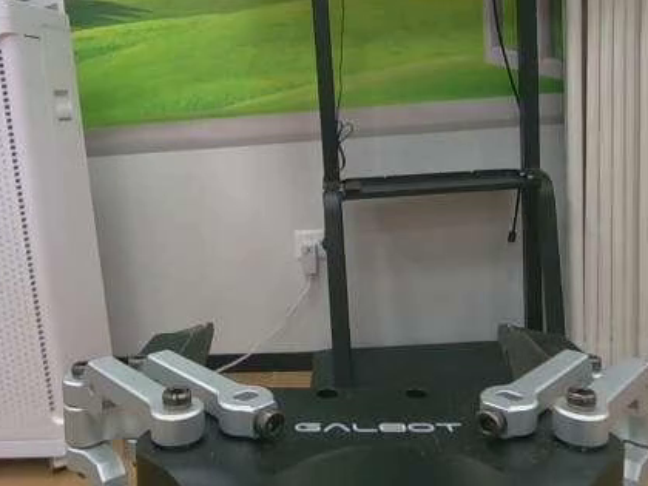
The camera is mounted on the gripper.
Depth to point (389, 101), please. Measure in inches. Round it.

The camera is 65 in from point (389, 101).

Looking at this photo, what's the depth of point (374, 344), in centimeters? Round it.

Roughly 184 cm from the viewpoint.

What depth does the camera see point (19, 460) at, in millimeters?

Looks like 1504 mm.

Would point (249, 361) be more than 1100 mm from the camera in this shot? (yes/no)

Yes

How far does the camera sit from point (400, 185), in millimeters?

That's 1473 mm.

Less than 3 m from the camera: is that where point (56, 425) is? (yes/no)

Yes

